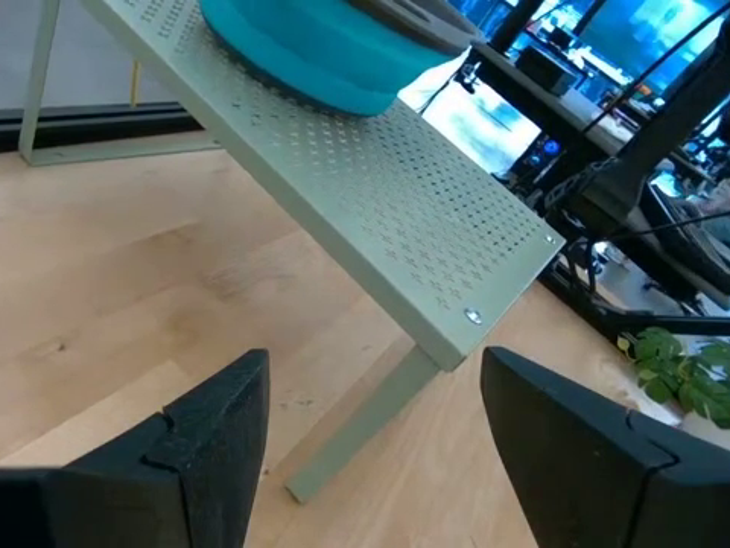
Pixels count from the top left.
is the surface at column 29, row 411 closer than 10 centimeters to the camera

No

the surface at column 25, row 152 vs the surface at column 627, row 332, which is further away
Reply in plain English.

The surface at column 627, row 332 is more distant.

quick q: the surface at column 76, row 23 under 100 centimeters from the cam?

No

